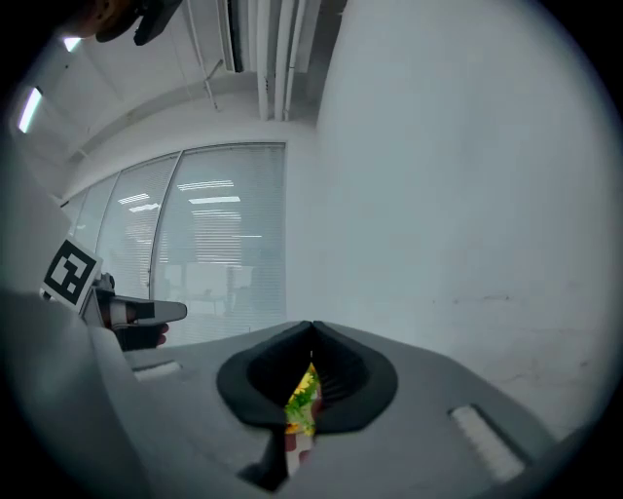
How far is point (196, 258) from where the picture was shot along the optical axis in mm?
905

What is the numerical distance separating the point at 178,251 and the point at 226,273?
44.8cm

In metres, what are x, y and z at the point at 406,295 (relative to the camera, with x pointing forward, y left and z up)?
(0.270, -0.195, -0.096)

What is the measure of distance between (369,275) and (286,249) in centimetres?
68.0

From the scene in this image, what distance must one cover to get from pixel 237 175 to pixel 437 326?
56.85 inches

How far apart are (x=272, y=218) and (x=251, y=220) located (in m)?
0.152

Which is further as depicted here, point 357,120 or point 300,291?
point 300,291

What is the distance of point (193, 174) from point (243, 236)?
2.697ft

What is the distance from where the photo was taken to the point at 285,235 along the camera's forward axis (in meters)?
1.012

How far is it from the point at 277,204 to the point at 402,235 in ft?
3.180

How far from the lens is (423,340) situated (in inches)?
8.18

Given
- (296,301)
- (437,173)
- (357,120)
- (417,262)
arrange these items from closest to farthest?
(437,173) < (417,262) < (357,120) < (296,301)

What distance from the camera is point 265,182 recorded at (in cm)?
110.5

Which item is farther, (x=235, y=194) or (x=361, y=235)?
(x=235, y=194)

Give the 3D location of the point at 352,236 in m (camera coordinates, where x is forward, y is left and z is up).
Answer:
(0.523, -0.145, 0.049)

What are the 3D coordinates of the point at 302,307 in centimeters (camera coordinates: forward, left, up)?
(92.3, 6.9, -37.6)

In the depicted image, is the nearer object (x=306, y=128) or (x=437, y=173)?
(x=437, y=173)

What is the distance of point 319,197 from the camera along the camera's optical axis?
1.023 metres

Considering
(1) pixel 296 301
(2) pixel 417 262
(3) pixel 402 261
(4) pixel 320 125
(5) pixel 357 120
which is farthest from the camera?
(4) pixel 320 125

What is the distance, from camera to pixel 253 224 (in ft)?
3.352

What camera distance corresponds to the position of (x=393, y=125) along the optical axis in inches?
10.87

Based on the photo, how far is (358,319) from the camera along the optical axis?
1.475 ft

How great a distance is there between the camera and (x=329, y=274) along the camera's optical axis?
0.759 meters
